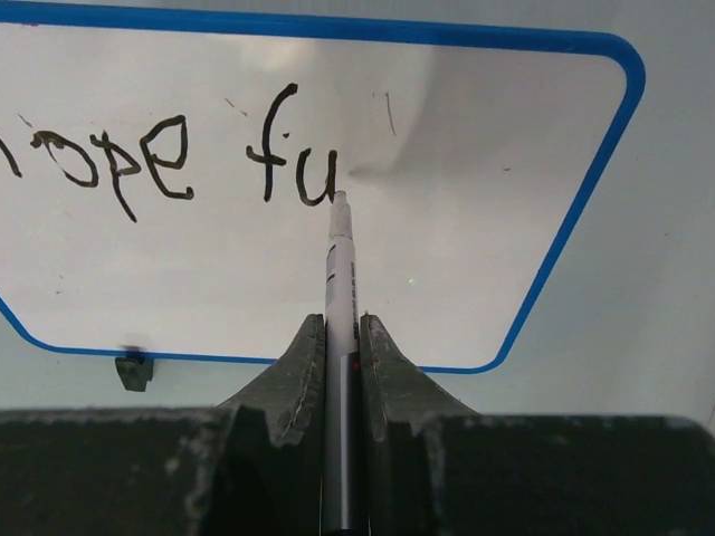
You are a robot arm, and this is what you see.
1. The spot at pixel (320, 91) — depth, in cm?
17.1 centimeters or so.
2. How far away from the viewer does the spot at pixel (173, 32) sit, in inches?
Approximately 6.1 inches.
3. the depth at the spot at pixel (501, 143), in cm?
18.5 centimeters, roughly.
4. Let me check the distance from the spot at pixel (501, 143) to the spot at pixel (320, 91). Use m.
Approximately 0.072 meters.
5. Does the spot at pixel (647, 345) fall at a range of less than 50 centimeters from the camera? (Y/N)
Y
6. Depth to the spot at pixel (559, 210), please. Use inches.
I'd estimate 8.2 inches.
